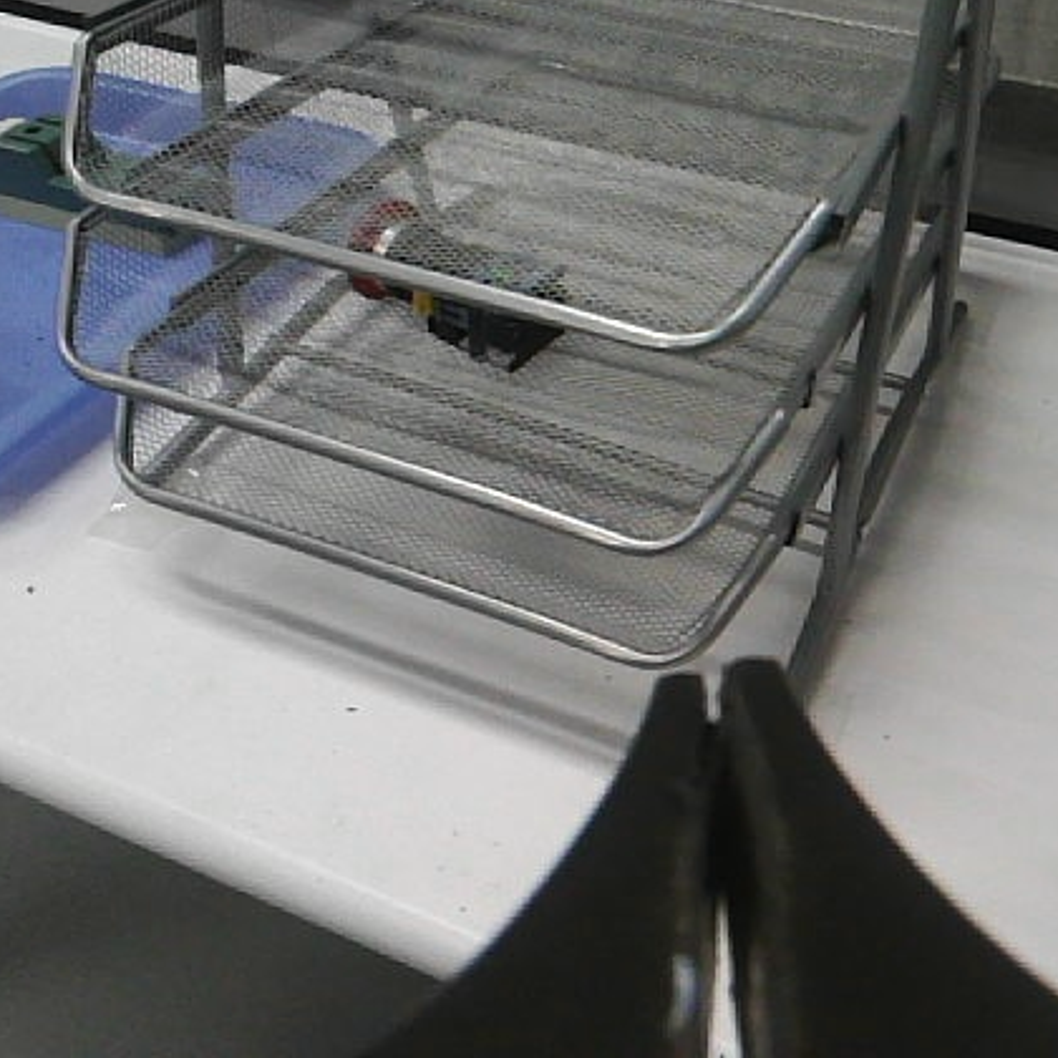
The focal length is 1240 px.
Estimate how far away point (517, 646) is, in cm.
46.1
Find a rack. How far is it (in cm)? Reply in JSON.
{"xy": [494, 414], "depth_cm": 54.0}
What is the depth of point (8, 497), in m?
0.510
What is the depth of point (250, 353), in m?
0.482
